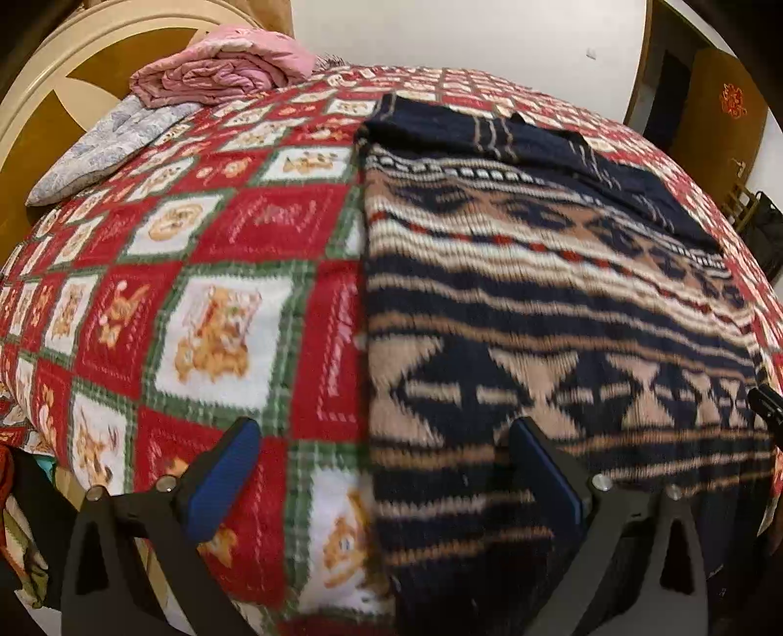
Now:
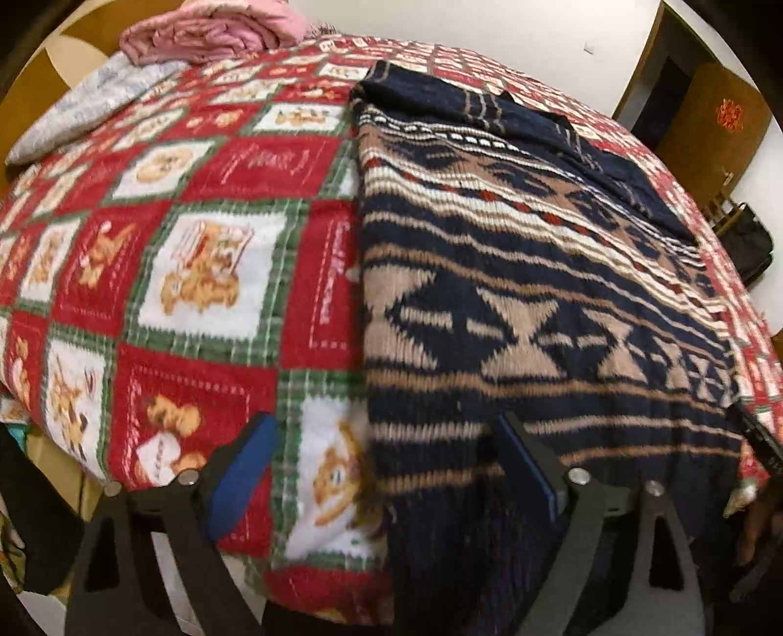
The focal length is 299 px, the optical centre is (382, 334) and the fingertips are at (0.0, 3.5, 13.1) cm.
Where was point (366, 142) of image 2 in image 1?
[372, 191]
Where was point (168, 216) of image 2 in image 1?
[179, 278]
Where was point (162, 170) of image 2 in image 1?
[173, 227]
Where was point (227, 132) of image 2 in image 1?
[236, 183]
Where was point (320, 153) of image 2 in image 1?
[327, 204]
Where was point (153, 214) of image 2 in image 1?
[166, 275]
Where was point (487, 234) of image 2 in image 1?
[501, 285]
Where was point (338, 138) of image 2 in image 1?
[345, 185]
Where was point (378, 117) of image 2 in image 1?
[385, 158]
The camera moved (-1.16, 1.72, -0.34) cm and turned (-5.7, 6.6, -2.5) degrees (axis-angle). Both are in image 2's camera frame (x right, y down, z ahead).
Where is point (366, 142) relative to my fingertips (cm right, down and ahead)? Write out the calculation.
Same point in image 1: (372, 191)
Lens distortion: too large to triangulate
Estimated depth ≈ 16.5 cm
Right of the camera ≈ -1.0 cm
Down from the camera ≈ -12.4 cm
From the fingertips = (right, down, depth) - fingertips = (-1.0, -12.4, 16.5) - (0.0, 3.5, 13.1) = (-1.0, -15.9, 3.4) cm
If I closed now, would that point be between the fingertips? no
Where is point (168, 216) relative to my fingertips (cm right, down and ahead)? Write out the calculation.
Same point in image 1: (179, 278)
Lens distortion: too large to triangulate
Estimated depth ≈ 14.0 cm
Right of the camera ≈ -13.3 cm
Down from the camera ≈ -7.3 cm
From the fingertips = (right, down, depth) - fingertips = (-13.3, -7.3, 14.0) - (0.0, 3.5, 13.1) = (-13.3, -10.8, 0.9) cm
If I closed now, would that point be between the fingertips? no
